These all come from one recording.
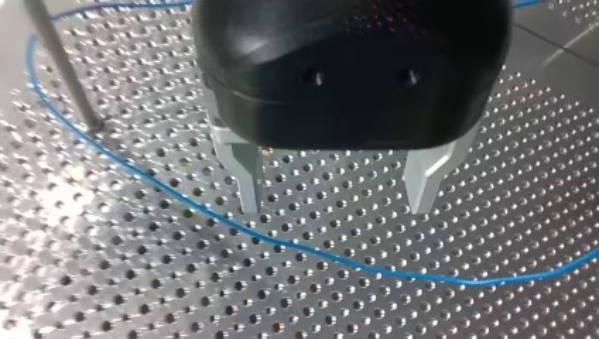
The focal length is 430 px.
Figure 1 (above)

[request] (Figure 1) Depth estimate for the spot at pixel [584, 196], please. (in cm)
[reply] 46.3
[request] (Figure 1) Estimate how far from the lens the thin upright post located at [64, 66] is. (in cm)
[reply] 27.1
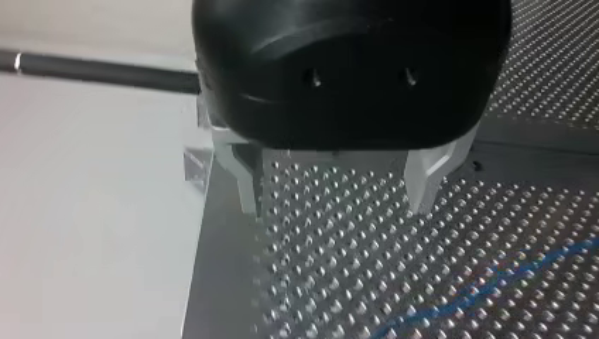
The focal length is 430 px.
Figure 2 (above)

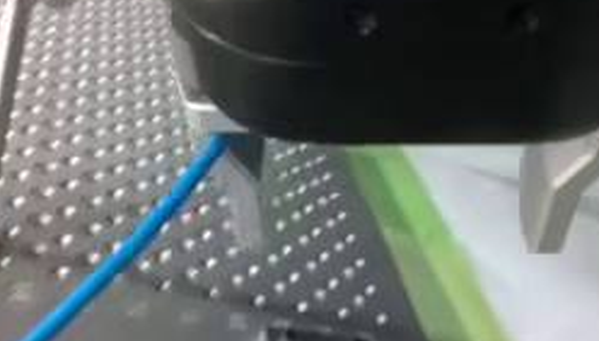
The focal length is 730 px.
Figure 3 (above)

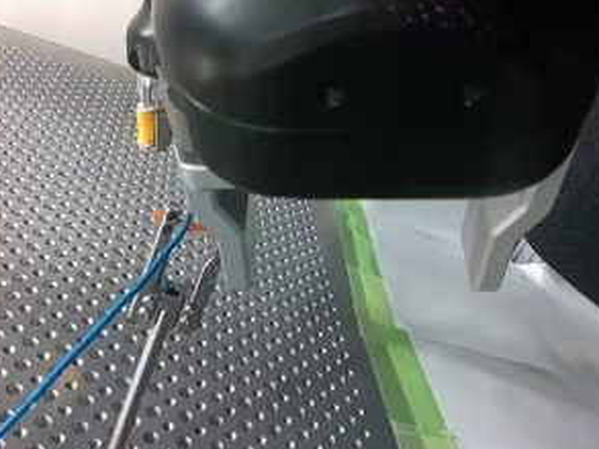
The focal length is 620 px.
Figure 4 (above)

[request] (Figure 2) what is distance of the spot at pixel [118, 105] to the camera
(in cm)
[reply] 50.4
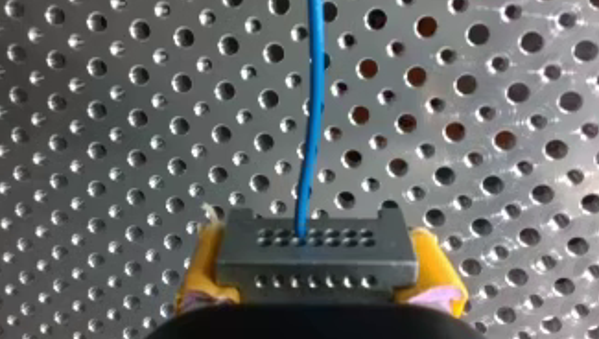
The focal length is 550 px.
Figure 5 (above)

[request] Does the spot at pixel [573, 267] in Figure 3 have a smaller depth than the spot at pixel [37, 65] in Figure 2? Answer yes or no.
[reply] Yes
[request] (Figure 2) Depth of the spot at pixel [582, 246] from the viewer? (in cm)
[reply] 42.0
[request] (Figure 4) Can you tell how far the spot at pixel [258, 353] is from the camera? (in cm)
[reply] 46.4
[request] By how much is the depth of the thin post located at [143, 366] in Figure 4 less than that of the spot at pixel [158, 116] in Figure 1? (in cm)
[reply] 6.4
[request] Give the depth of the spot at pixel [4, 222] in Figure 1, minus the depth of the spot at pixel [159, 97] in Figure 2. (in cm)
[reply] -21.4
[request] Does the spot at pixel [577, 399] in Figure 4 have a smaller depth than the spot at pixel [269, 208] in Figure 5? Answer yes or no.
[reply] No
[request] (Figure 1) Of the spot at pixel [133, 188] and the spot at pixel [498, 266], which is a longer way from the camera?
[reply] spot at pixel [498, 266]
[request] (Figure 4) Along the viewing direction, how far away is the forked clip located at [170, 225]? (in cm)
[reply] 26.7
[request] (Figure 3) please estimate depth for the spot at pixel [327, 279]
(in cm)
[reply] 34.5
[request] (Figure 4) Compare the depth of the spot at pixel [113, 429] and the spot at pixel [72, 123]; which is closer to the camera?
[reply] spot at pixel [113, 429]
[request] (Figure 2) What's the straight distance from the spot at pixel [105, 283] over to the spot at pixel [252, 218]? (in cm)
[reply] 12.7
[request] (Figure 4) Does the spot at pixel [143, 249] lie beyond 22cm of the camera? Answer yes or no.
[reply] Yes
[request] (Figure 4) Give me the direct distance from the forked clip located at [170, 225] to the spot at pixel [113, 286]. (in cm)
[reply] 22.2
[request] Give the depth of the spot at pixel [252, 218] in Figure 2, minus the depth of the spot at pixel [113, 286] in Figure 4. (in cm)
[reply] -8.4
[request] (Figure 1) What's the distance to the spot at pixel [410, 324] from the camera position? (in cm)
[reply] 37.3
